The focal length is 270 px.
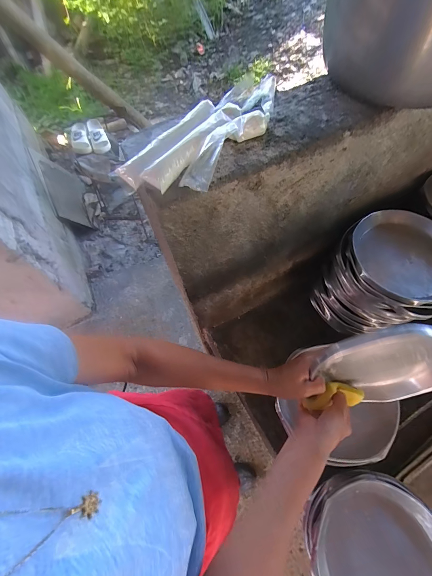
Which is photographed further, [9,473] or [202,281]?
[202,281]

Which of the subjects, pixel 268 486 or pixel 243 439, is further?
pixel 243 439

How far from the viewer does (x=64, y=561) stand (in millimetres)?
166

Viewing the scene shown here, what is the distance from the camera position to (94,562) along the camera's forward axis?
169 millimetres

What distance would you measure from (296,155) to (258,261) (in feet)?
0.673

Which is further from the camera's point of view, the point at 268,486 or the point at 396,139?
the point at 396,139

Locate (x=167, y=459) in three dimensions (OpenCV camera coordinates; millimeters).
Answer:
(-50, 187, 282)

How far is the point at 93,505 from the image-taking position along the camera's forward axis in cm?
19.6

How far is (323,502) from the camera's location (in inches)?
15.97

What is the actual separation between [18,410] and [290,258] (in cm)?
49.2

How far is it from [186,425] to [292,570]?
100.7 cm

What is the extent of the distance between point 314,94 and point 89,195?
80.88 inches

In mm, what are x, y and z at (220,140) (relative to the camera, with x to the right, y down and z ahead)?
(7, -152, 289)

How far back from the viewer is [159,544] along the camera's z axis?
0.206m

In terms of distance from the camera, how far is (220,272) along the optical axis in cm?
44.7

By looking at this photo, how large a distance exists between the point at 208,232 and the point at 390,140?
0.301m

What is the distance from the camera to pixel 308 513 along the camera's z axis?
0.441 m

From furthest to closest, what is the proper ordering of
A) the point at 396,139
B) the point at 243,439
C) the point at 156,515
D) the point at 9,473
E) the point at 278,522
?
the point at 243,439, the point at 396,139, the point at 278,522, the point at 156,515, the point at 9,473

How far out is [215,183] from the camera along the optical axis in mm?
293

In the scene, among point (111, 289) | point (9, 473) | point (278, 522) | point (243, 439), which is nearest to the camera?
point (9, 473)

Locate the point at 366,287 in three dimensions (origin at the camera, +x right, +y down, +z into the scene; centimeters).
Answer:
(26.4, 0.1, 45.1)

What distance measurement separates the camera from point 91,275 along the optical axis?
1.733 m

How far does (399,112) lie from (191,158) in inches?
11.19
